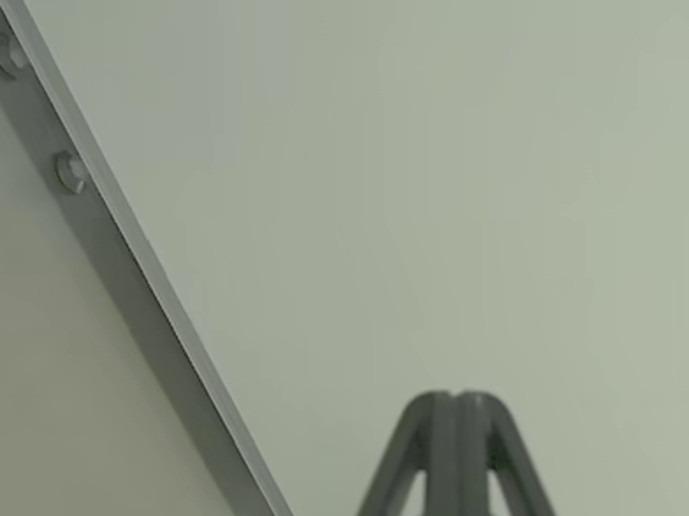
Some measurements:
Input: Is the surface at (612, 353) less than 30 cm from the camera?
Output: no
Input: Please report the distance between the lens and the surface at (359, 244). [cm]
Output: 72.7
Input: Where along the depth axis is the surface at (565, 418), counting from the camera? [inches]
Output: 29.1
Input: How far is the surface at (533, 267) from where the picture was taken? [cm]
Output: 69.2
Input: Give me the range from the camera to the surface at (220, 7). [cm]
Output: 67.6
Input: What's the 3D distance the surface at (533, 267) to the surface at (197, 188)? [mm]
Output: 279
